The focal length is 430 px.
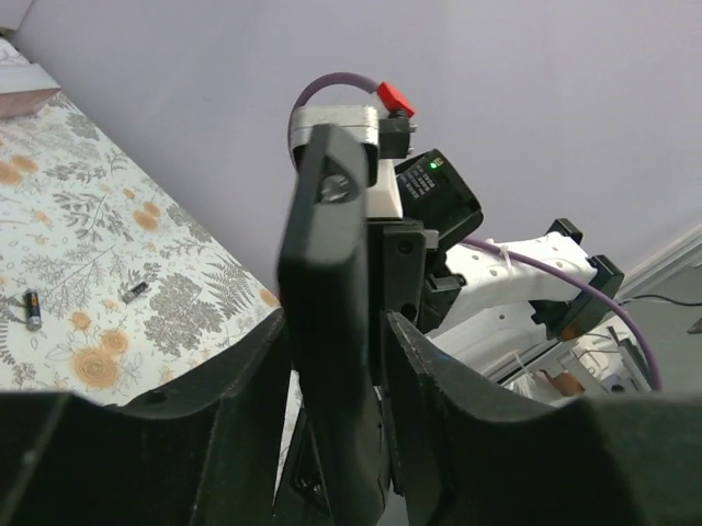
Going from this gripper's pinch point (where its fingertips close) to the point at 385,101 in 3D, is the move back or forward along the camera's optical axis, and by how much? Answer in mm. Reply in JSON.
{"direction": "forward", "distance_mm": 55}

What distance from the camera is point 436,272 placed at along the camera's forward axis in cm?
36.9

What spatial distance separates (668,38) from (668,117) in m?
0.114

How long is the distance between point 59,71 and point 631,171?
977mm

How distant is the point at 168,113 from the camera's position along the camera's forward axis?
2.414 ft

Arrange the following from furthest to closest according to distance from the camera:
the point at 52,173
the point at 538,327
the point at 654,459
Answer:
the point at 52,173 → the point at 538,327 → the point at 654,459

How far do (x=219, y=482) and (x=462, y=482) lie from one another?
0.117ft

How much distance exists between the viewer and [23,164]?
51.7 centimetres

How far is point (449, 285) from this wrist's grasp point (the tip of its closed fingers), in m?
0.235

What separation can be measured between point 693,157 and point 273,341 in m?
0.839

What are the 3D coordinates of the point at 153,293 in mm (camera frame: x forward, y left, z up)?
(542, 239, -33)

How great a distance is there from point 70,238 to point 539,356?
2.505 ft

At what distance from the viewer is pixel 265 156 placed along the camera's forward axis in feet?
2.450

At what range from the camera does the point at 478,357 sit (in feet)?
1.726

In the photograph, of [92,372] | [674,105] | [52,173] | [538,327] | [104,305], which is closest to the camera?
[92,372]

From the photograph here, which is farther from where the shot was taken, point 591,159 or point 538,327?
point 591,159

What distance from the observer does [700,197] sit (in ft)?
2.312

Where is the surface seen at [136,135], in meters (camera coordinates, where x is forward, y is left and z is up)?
(0.753, 0.363, 0.232)

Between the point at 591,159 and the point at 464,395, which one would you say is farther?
the point at 591,159

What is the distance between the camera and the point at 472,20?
25.34 inches

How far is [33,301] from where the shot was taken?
0.397 metres

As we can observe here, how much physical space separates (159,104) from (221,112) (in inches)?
4.27

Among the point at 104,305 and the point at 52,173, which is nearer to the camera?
the point at 104,305

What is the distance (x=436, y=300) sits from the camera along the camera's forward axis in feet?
1.177

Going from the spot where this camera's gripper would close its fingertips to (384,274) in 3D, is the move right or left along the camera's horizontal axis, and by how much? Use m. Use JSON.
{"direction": "right", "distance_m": 0.023}

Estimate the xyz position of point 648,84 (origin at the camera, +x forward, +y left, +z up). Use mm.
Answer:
(653, -471, 280)

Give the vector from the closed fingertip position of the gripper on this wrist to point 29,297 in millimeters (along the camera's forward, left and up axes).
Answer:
(251, 293, -11)
